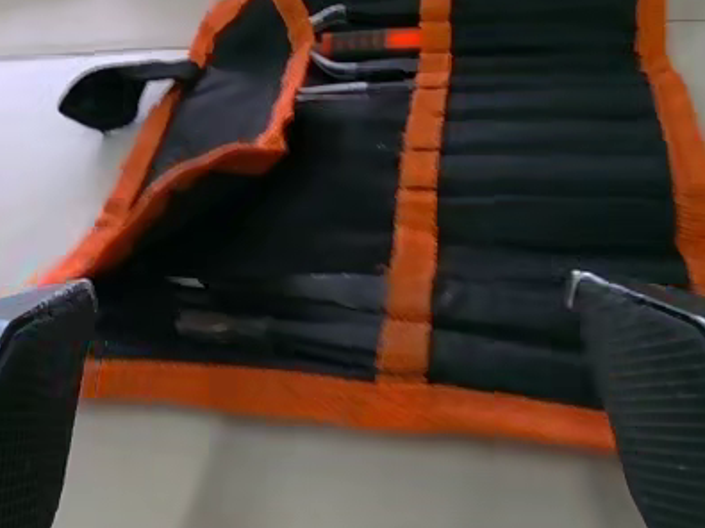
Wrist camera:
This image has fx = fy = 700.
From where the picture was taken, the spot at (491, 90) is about 0.208 metres away.
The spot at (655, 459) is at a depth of 0.086 metres.
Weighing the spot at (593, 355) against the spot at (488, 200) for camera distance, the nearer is the spot at (593, 355).
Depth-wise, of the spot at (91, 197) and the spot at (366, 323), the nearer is the spot at (366, 323).
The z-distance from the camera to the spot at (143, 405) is 0.148 metres.
